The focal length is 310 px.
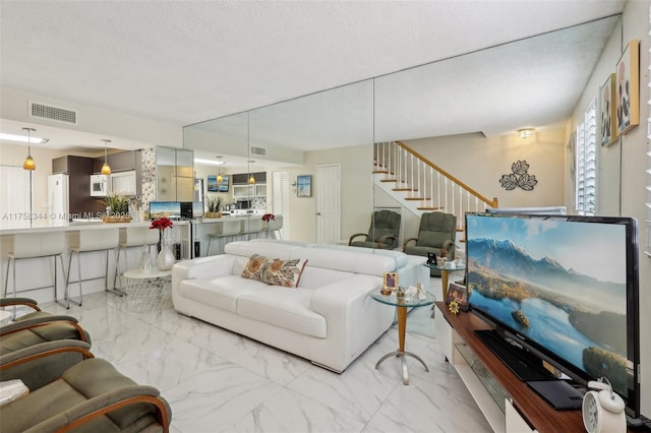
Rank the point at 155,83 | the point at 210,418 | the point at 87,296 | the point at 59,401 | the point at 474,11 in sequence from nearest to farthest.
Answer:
the point at 59,401 → the point at 210,418 → the point at 474,11 → the point at 155,83 → the point at 87,296

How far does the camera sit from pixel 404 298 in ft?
7.50

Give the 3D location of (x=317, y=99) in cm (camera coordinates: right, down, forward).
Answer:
(-10, -149, 387)

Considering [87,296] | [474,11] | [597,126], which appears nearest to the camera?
[474,11]

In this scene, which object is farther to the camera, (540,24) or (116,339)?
(116,339)

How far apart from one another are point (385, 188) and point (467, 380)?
7.34 feet

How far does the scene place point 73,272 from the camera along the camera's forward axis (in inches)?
167

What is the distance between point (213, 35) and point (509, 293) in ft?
9.16

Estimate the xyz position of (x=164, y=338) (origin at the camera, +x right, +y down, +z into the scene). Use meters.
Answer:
(-1.54, 1.17, 2.92)

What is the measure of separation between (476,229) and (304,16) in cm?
192

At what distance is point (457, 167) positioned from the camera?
13.0ft

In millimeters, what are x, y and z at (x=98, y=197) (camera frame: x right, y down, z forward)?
(-5230, -433, 7035)

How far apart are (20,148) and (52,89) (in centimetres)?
392

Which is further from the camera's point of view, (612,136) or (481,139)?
(481,139)

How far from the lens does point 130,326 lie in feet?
10.5

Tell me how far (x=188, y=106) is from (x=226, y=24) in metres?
2.34

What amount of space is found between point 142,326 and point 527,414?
134 inches

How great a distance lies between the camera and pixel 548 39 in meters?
2.56

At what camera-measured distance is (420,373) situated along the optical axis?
2338 mm

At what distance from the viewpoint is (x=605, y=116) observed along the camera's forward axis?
89.8 inches

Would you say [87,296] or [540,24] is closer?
[540,24]

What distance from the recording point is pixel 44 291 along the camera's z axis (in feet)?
13.1

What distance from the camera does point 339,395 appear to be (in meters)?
2.06
